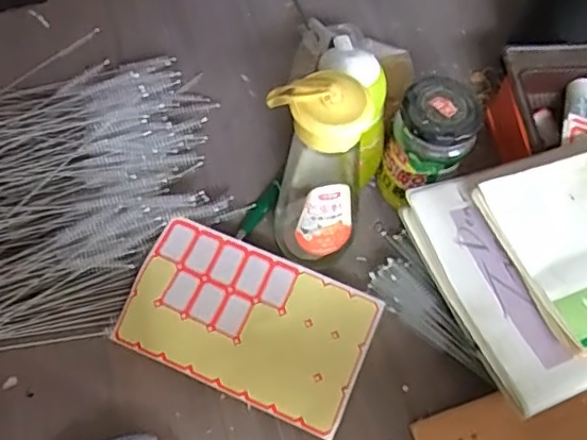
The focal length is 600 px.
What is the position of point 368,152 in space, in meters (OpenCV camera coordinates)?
(0.062, -0.056, 0.501)

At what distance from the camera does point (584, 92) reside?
1.828 ft

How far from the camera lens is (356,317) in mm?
502

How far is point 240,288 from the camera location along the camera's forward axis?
0.508 m

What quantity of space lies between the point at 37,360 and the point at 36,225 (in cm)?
11.5

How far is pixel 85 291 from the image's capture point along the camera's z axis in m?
0.510

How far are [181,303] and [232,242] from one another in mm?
68

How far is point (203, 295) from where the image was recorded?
0.504 m

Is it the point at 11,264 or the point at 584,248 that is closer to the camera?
the point at 584,248

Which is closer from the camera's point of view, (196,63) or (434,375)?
(434,375)

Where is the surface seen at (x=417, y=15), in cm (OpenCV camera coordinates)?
(14.0, -23.1, 68.2)

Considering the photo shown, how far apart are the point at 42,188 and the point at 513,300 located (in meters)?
0.402

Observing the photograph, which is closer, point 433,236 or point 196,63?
point 433,236

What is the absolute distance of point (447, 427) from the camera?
0.465m

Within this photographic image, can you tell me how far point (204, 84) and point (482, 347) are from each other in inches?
15.27

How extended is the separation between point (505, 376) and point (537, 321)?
48 mm

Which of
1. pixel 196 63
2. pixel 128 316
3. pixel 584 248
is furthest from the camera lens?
pixel 196 63

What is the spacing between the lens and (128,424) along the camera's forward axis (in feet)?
1.552

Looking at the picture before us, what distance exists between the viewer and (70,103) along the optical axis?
21.85 inches

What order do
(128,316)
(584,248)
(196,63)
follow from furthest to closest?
1. (196,63)
2. (128,316)
3. (584,248)

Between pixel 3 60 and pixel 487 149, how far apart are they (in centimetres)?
51.6

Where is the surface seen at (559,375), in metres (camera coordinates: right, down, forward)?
(0.181, 0.106, 0.411)

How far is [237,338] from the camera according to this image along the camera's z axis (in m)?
0.494
